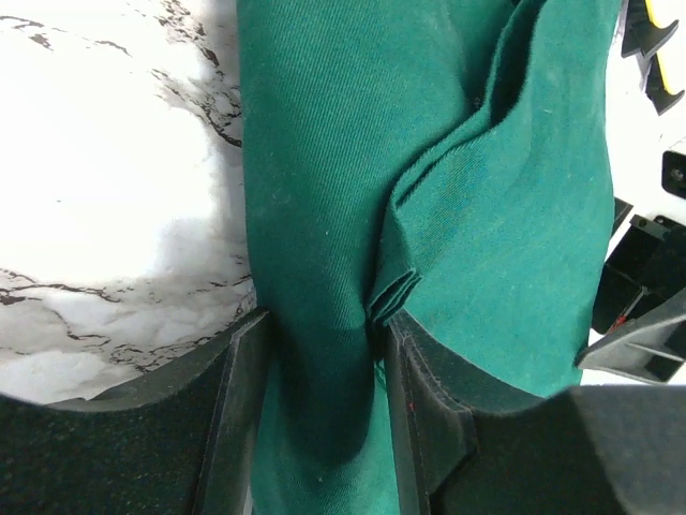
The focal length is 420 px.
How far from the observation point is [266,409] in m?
0.143

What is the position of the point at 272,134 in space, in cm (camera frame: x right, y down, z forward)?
(-2.1, -3.6, 11.8)

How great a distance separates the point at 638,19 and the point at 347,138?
1.216 ft

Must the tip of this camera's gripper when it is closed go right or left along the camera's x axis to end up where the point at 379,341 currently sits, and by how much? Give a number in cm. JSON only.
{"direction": "right", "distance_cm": 1.8}

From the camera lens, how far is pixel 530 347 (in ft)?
0.807

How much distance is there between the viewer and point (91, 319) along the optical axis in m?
0.113

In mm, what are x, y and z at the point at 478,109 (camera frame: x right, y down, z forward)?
(49, -57, 156)

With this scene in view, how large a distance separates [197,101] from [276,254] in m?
0.049

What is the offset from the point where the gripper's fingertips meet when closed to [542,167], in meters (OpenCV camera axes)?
(0.101, -0.064, 0.050)

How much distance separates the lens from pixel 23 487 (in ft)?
0.130

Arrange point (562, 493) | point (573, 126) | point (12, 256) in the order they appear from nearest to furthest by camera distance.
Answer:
point (562, 493) < point (12, 256) < point (573, 126)

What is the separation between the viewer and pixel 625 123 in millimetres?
436

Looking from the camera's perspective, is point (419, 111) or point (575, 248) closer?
point (419, 111)

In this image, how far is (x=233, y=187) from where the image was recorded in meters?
0.133

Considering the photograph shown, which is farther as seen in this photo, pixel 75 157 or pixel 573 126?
pixel 573 126

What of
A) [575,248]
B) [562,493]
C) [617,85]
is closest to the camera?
[562,493]

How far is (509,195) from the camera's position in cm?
19.0

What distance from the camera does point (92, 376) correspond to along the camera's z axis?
11.7 cm

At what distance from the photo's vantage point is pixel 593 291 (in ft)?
0.891

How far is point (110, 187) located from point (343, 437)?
0.328 feet

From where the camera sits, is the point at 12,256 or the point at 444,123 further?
the point at 444,123

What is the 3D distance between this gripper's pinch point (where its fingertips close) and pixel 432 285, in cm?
5.2

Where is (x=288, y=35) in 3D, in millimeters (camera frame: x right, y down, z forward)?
(-16, -61, 111)

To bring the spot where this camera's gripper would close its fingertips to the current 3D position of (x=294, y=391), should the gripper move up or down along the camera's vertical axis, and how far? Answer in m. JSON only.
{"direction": "down", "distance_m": 0.023}

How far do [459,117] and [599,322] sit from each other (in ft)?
0.878

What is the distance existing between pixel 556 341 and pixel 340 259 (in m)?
0.196
